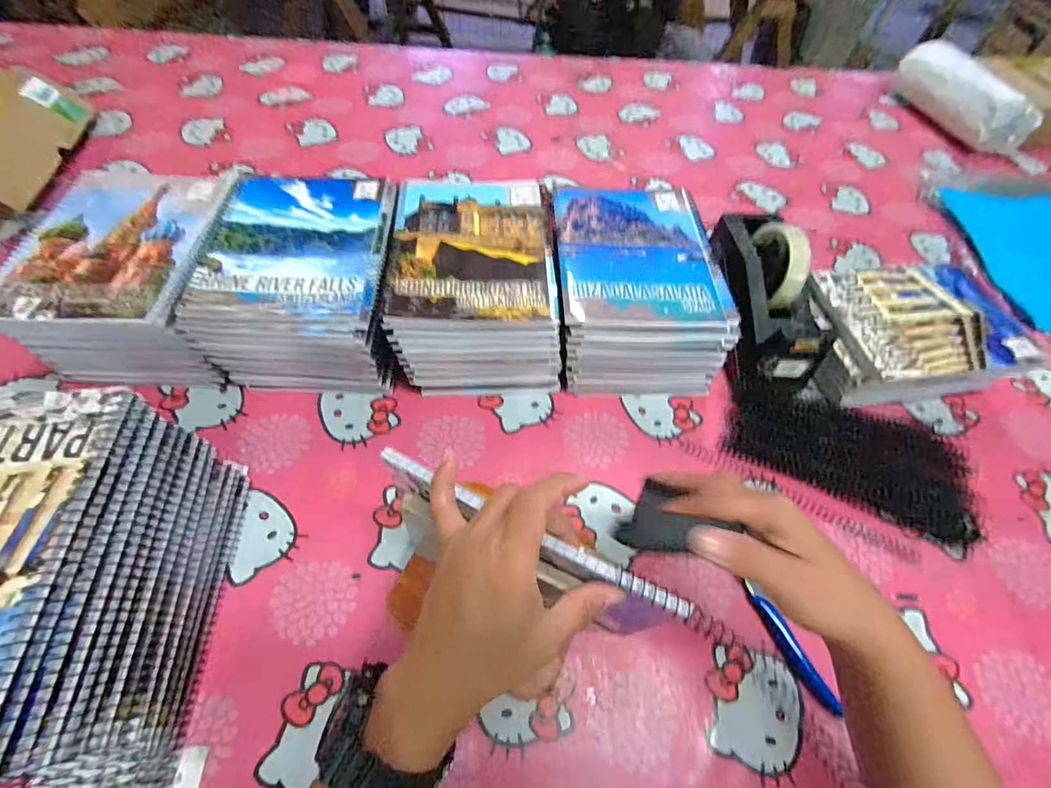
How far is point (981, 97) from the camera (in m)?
0.81
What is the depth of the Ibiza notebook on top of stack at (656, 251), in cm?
45.8
